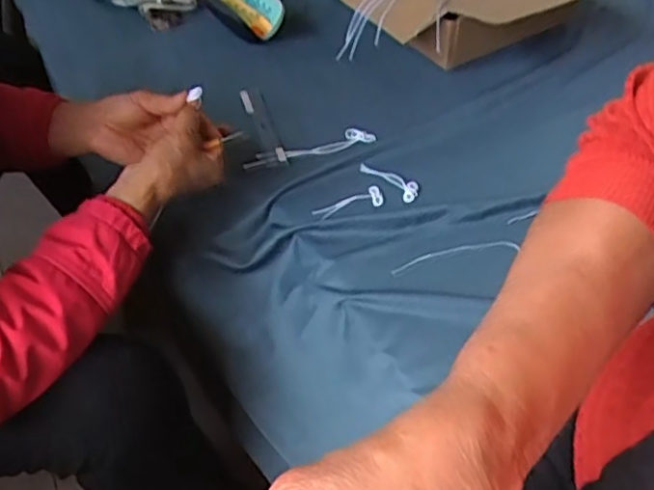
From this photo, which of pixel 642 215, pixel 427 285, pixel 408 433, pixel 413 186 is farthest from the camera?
pixel 413 186

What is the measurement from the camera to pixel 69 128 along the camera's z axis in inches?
27.56

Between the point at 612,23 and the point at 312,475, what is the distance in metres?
1.083

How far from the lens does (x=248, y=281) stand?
0.771m

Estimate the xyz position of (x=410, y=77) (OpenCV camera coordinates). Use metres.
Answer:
(0.115, -0.232, 0.917)

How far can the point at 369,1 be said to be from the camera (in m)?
0.889

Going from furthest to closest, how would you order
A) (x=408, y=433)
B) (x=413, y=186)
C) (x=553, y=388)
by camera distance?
(x=413, y=186) → (x=553, y=388) → (x=408, y=433)

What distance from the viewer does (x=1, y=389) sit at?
55.0 cm

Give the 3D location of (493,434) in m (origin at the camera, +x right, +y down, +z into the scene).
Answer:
(0.063, 0.072, 0.253)

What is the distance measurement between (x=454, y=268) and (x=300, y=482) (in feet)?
1.662

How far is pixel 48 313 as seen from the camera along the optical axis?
0.570 metres

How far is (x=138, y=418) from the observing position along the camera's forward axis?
634mm

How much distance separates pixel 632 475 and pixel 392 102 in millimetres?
623

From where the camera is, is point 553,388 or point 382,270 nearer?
point 553,388

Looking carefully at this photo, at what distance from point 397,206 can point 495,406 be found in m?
0.538

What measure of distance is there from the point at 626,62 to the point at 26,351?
38.19 inches

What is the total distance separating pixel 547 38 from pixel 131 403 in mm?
788

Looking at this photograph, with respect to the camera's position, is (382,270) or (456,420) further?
(382,270)

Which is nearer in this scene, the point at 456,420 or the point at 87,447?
the point at 456,420

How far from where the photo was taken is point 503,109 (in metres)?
0.900

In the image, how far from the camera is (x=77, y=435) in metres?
0.607

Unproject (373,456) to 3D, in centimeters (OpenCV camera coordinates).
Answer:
(1.8, 8.0, 25.1)

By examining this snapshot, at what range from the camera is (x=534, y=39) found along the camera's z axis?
38.93 inches
